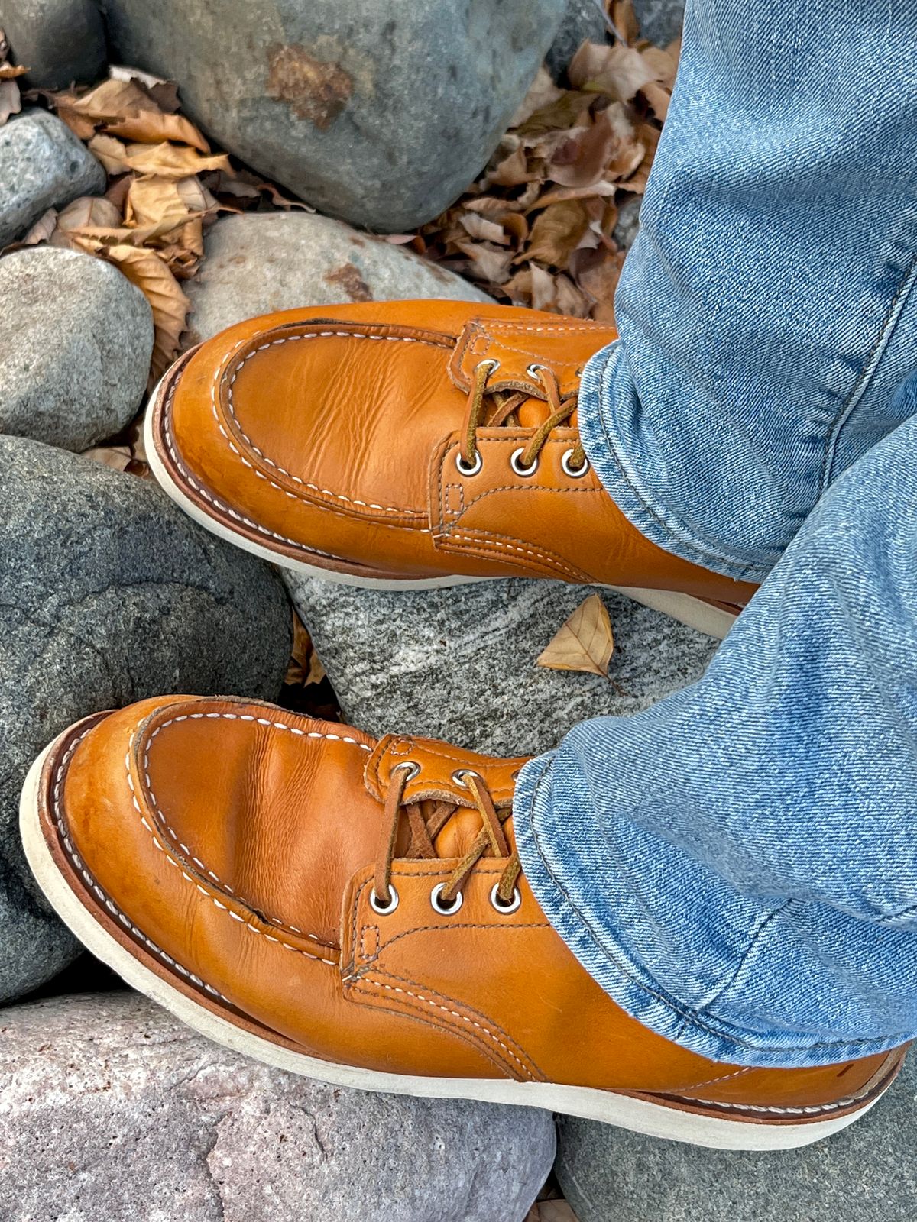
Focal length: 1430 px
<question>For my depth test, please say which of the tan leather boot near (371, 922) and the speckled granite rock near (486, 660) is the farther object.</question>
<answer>the speckled granite rock</answer>
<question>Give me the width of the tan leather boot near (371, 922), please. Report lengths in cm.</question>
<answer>about 10.6 cm</answer>
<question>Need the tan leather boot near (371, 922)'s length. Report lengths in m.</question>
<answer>about 0.263 m</answer>
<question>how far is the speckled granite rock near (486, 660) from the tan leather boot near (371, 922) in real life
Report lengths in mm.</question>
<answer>about 135 mm</answer>
